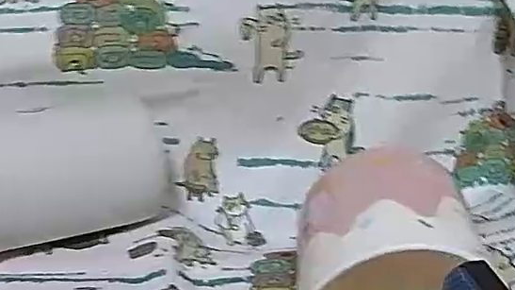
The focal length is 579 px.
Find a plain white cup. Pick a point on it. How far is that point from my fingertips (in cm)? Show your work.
Where the fingertips would meet: at (209, 255), depth ≈ 12.9 cm
Plain white cup: at (68, 182), depth ≈ 29.7 cm
Forward = object depth - fingertip depth = 29.7 - 12.9 = 16.8 cm
Right of the fingertips ≈ -7.3 cm
Down from the fingertips ≈ 0.9 cm
Straight-line distance = sqrt(forward^2 + right^2 + down^2) = sqrt(16.8^2 + (-7.3)^2 + 0.9^2) = 18.3 cm
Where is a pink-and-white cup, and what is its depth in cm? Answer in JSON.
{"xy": [379, 277], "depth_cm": 23.7}
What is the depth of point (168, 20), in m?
0.350
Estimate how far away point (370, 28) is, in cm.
37.4
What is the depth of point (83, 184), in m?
0.302
